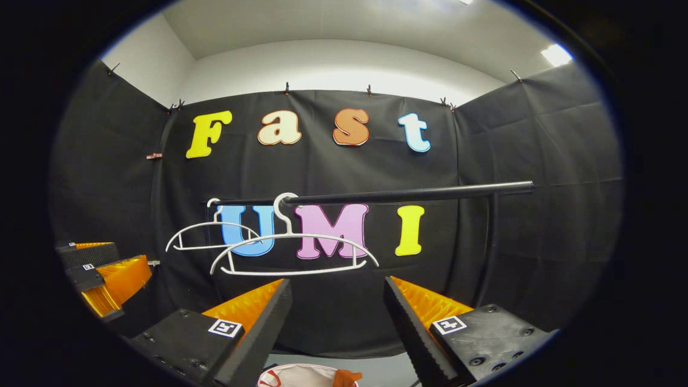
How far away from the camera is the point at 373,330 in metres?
0.87

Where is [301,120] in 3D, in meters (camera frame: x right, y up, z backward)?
(-0.225, 0.448, -0.968)

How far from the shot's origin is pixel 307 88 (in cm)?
109.4

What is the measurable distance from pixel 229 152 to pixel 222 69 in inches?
44.03

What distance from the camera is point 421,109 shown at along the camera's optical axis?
1.13m

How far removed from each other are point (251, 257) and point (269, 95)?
102.3 cm

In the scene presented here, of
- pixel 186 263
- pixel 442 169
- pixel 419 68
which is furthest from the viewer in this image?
pixel 419 68

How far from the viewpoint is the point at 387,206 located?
0.97 meters

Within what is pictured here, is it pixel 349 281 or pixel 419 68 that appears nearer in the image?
pixel 349 281

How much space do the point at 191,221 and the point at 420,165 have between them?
4.303 ft

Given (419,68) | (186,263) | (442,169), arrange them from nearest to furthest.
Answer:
(186,263)
(442,169)
(419,68)

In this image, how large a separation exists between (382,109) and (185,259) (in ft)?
4.97

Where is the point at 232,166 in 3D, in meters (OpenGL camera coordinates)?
(-0.562, 0.157, -0.854)

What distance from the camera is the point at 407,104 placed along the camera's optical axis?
3.677 ft

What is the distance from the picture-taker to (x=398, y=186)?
3.293 ft

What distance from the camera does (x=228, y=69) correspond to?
1.10 m

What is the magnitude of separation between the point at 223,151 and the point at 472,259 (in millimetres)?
1552

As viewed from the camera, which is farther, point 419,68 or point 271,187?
point 419,68

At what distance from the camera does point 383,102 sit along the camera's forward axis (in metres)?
1.09

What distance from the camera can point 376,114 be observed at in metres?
1.05

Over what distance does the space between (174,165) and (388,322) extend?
5.334ft

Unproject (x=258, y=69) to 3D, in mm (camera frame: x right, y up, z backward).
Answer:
(-683, 1152, -1154)
